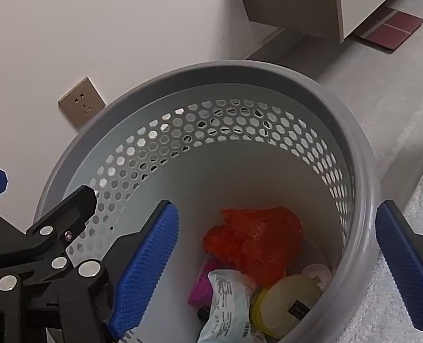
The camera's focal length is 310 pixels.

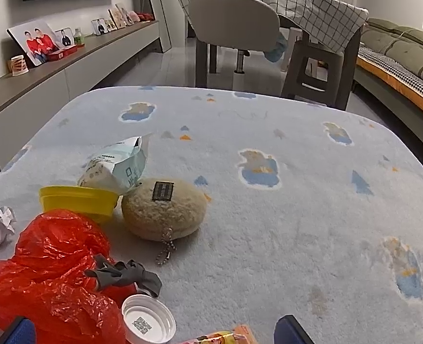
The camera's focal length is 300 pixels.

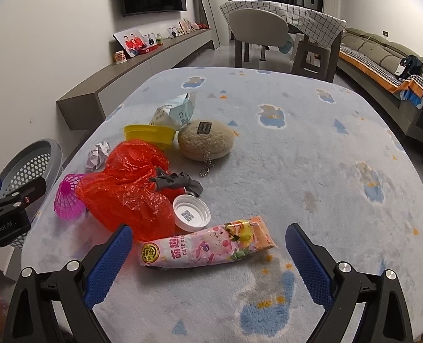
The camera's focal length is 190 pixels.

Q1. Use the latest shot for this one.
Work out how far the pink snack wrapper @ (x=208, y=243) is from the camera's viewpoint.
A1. about 0.158 metres

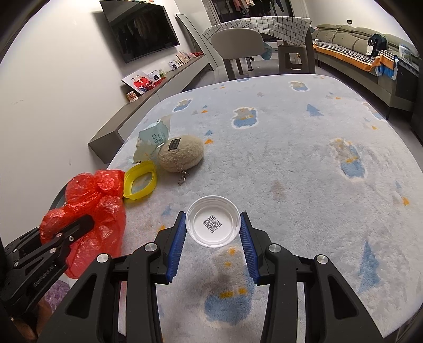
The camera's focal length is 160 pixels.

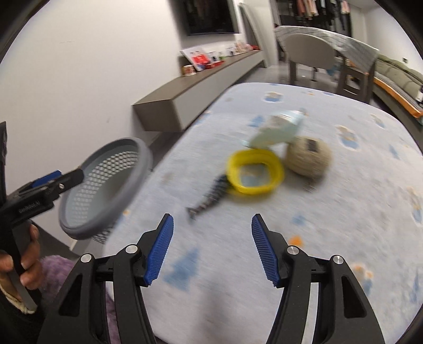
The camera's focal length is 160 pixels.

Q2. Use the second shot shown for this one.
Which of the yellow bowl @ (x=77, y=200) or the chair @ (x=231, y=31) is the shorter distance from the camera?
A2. the yellow bowl

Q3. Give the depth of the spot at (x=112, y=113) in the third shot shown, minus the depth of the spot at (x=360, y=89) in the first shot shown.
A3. -0.406 metres

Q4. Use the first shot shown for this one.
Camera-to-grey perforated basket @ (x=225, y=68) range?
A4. about 0.260 metres

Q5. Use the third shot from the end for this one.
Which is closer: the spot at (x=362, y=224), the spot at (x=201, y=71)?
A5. the spot at (x=362, y=224)

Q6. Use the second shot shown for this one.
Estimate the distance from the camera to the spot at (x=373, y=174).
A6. about 0.410 metres

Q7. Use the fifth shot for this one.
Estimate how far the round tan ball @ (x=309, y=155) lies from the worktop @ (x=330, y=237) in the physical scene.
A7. about 0.107 metres

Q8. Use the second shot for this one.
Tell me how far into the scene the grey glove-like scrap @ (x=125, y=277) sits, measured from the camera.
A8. about 0.189 metres

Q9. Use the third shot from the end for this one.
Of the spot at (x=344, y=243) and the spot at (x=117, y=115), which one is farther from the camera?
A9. the spot at (x=117, y=115)

